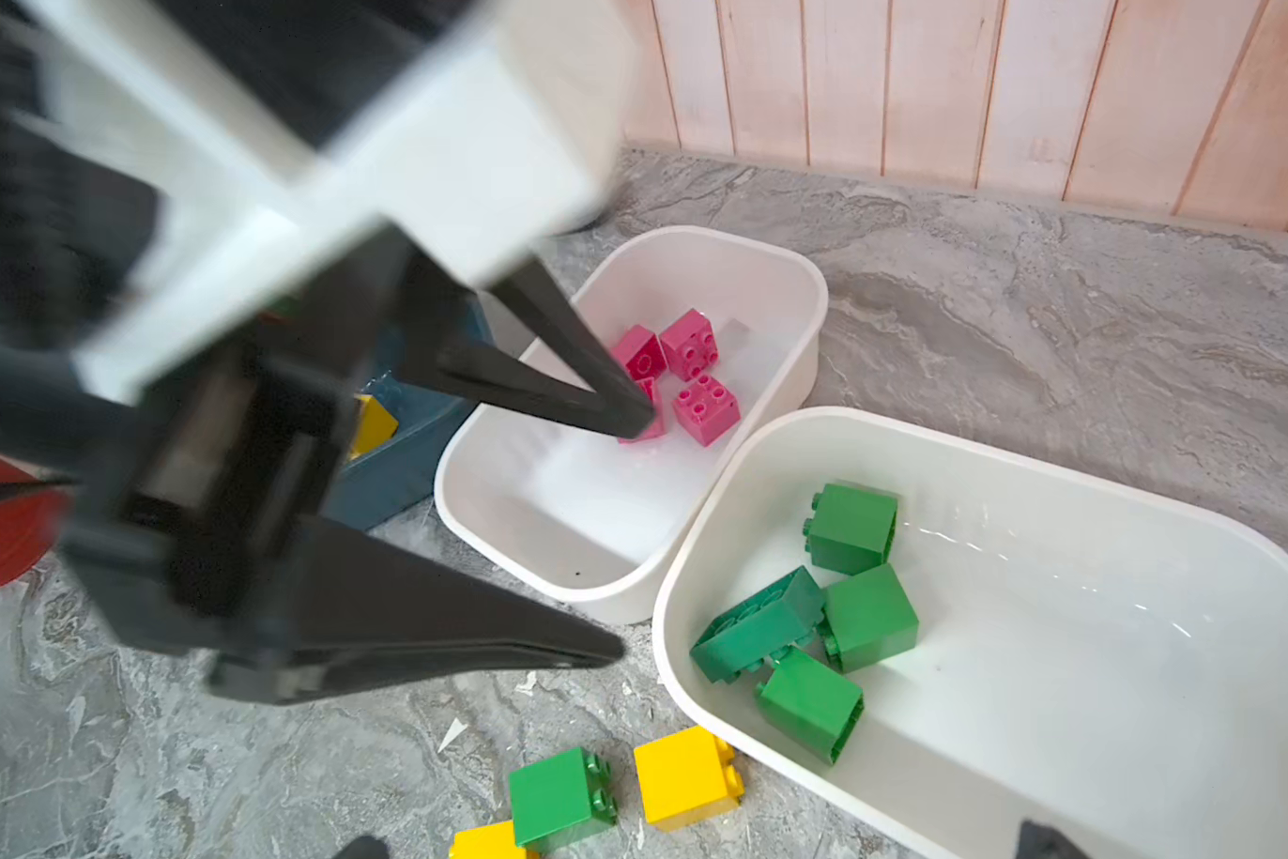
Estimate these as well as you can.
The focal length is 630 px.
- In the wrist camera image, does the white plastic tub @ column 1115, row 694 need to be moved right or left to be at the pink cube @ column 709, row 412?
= left
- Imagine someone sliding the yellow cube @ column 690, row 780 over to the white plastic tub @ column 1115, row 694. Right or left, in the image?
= right
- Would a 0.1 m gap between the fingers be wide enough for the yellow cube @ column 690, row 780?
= Yes.
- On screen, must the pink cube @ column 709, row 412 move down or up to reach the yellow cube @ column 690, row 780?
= down
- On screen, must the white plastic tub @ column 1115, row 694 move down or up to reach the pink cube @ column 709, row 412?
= up
